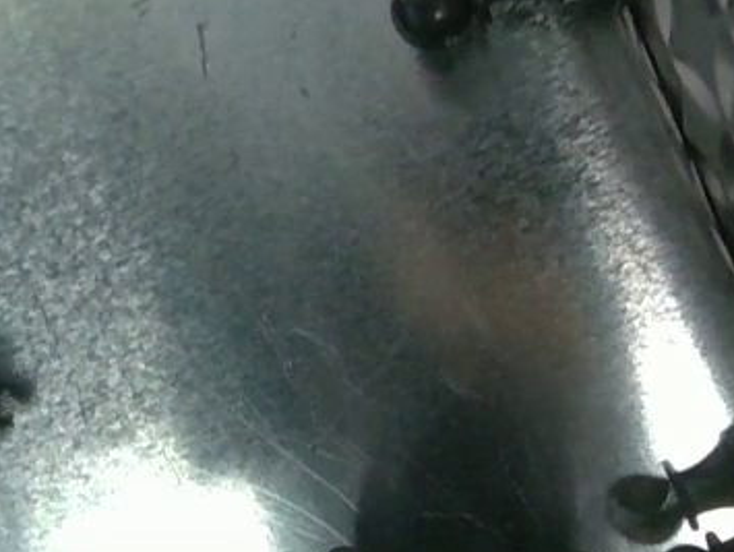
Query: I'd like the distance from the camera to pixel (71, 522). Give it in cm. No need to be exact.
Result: 10 cm
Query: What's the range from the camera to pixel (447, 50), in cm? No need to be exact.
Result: 9 cm
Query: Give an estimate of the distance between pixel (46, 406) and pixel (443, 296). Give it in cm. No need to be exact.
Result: 5 cm
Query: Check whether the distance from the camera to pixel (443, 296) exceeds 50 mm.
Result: yes
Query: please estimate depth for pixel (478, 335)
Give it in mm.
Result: 95 mm
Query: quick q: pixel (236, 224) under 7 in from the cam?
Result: yes
